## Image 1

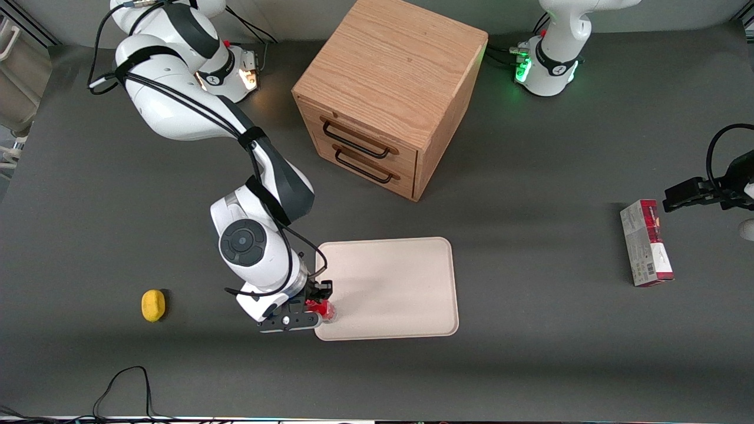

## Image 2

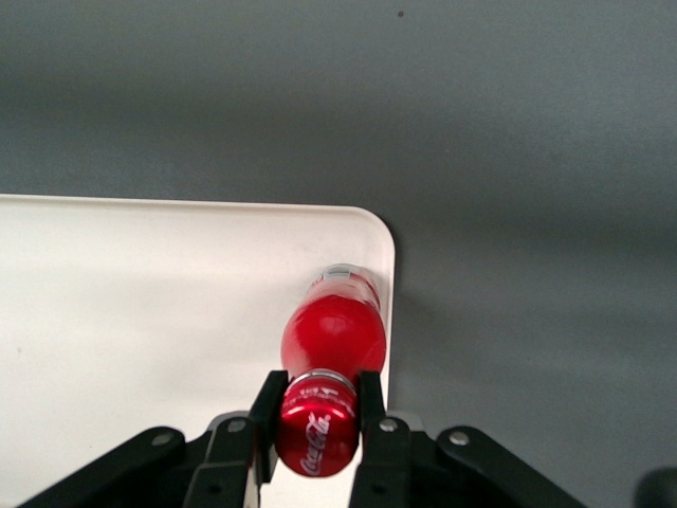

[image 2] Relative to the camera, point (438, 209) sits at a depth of 31.3 centimetres.
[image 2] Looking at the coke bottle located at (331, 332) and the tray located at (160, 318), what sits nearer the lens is the coke bottle.
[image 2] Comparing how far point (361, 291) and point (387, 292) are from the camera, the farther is point (387, 292).
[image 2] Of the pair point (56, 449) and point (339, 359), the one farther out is point (56, 449).
